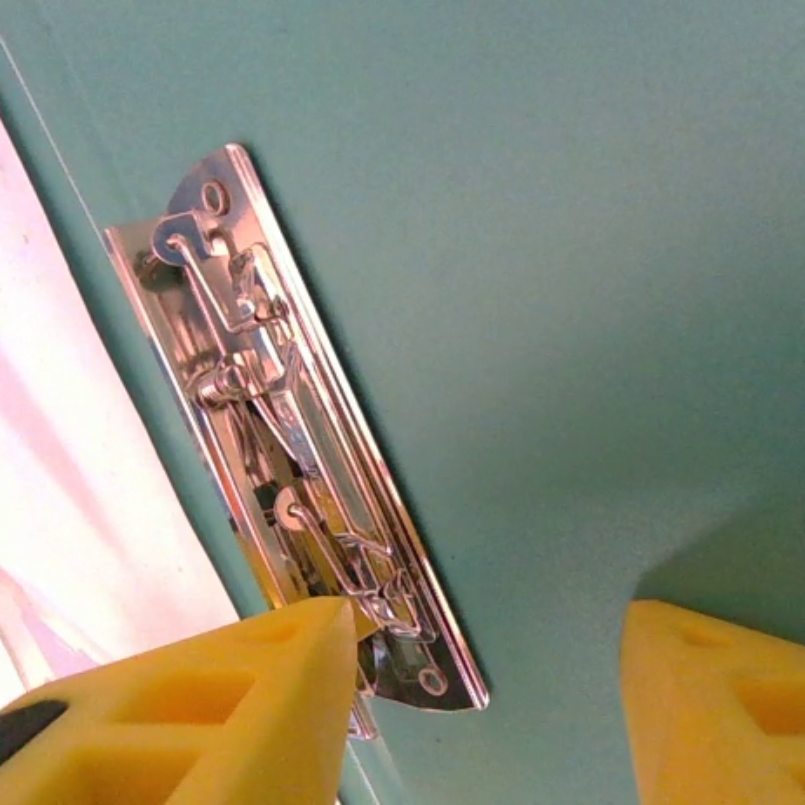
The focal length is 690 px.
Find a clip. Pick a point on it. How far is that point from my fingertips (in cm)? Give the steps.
Where the fingertips would meet: at (489, 631), depth ≈ 9.4 cm
Clip: at (293, 441), depth ≈ 11.4 cm
Ahead = object depth - fingertip depth = 11.4 - 9.4 = 2.0 cm
Right of the fingertips ≈ -3.2 cm
Down from the fingertips ≈ -2.5 cm
Distance = sqrt(ahead^2 + right^2 + down^2) = sqrt(2.0^2 + (-3.2)^2 + (-2.5)^2) = 4.5 cm
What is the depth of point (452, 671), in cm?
11.3
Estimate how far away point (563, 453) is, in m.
0.09
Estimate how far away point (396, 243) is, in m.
0.09
